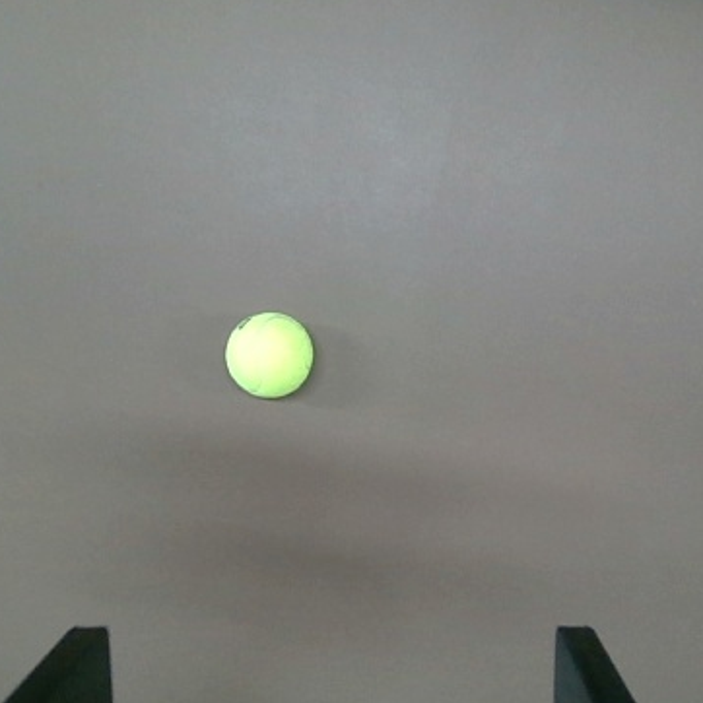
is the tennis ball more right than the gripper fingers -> No.
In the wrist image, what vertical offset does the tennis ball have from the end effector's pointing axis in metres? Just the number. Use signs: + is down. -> -0.034
